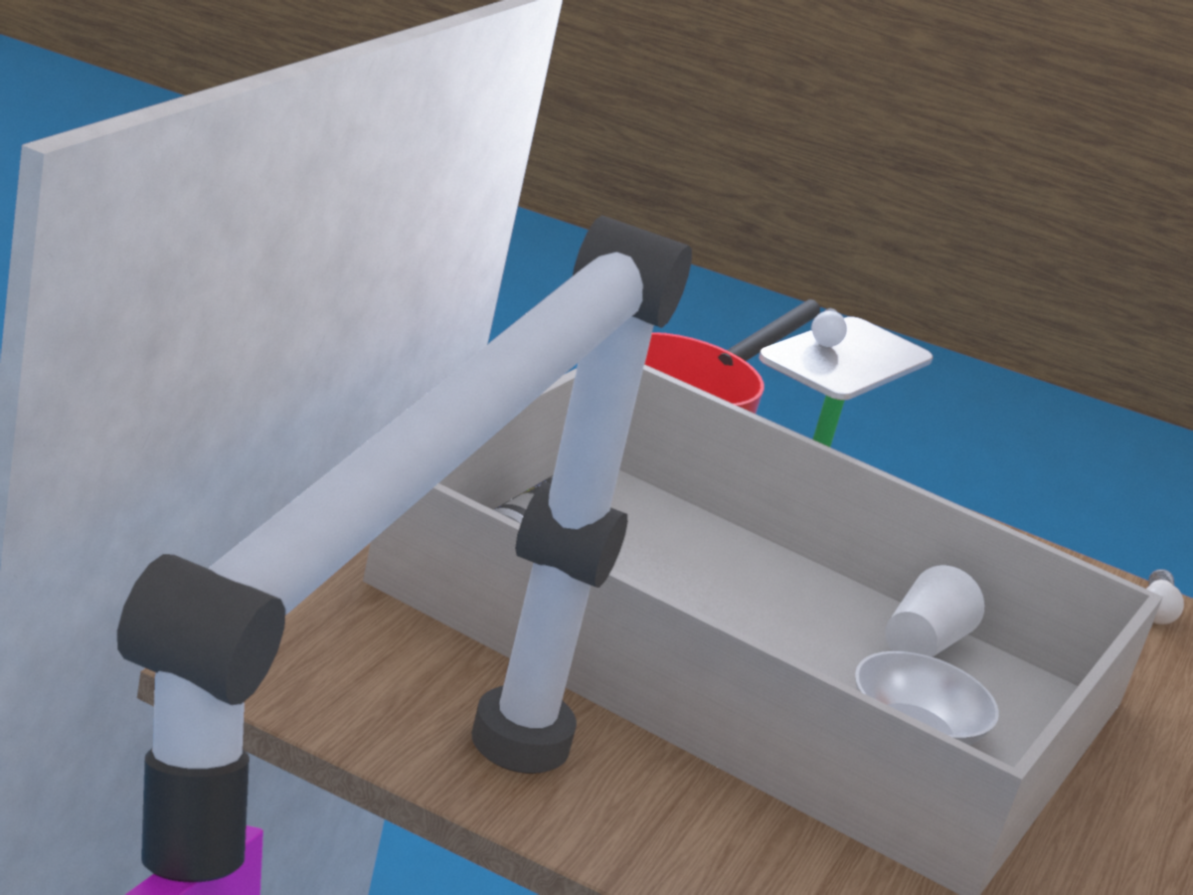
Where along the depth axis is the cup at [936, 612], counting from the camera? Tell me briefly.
Around 6.1 ft.
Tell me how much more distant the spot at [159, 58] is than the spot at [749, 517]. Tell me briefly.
11.7 ft more distance.
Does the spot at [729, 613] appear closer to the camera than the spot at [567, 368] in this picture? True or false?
False.
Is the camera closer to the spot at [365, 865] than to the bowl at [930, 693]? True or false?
False.
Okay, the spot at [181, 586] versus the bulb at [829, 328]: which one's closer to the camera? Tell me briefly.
The spot at [181, 586] is nearer the lens.
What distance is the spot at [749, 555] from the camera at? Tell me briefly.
The spot at [749, 555] sits about 6.6 ft away.
